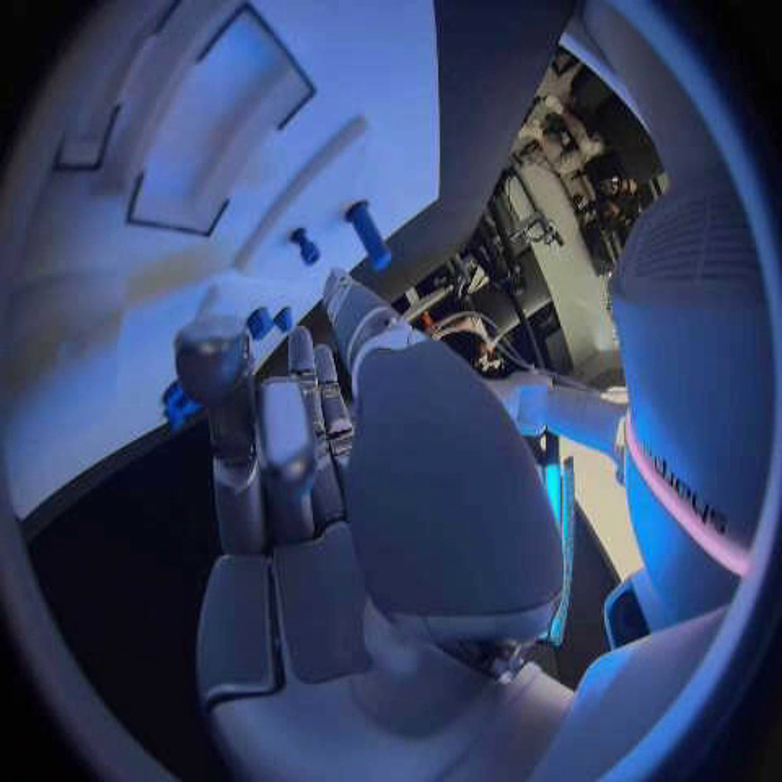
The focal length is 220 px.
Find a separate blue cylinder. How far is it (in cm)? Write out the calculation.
Position in the image: (359, 215)
Edges: (354, 204), (383, 267)
Size in pixels = sqrt((383 - 354)^2 + (267 - 204)^2) = 69 px
Actual size: about 4.7 cm
Distance = focal length * actual size / size in pixels = 220 * 4.7 / 69 = 15.0 cm
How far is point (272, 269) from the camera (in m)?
0.15
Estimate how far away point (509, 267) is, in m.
0.53
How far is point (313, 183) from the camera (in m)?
0.10
